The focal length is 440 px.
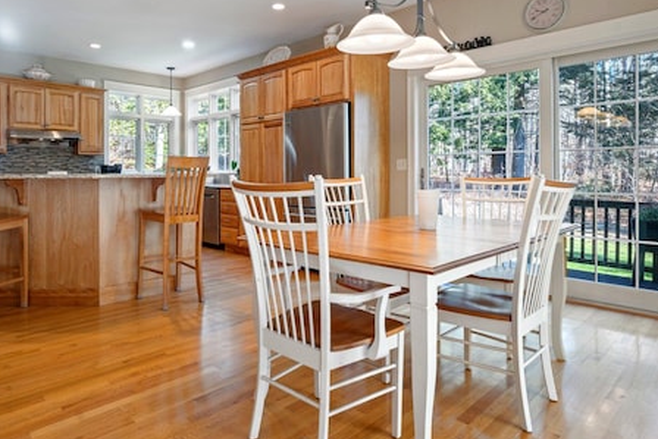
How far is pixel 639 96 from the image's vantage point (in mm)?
3233

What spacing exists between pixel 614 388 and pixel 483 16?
2.92 metres

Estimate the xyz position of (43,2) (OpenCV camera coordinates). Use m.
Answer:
(-2.72, -2.07, 3.78)

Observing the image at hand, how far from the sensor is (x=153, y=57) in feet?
19.2

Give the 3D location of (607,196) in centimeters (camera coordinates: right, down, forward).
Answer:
(206, -19, 344)

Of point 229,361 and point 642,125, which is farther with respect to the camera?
point 642,125

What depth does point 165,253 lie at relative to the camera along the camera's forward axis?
320 cm

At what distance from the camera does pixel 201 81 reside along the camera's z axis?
266 inches

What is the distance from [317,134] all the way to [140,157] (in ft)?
12.7

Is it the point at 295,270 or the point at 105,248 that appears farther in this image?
the point at 105,248

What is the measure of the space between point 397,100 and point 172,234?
2.49 m

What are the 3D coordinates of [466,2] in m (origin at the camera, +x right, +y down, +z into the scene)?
(1.19, -1.91, 3.80)

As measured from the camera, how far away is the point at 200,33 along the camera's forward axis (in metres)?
4.84

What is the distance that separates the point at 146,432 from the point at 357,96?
3.24 meters

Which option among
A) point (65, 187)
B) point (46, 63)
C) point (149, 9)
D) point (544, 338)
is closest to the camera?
point (544, 338)

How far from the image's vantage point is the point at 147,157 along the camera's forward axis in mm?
6907

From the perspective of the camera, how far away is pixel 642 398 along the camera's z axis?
211cm

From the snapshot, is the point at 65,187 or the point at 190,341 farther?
the point at 65,187

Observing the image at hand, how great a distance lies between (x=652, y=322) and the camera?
3156 mm

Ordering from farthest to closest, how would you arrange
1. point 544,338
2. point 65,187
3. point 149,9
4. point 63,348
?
point 149,9 > point 65,187 > point 63,348 > point 544,338

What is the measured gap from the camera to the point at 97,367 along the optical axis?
221 centimetres

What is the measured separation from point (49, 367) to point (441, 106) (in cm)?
365

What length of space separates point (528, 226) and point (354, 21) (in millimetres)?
3599
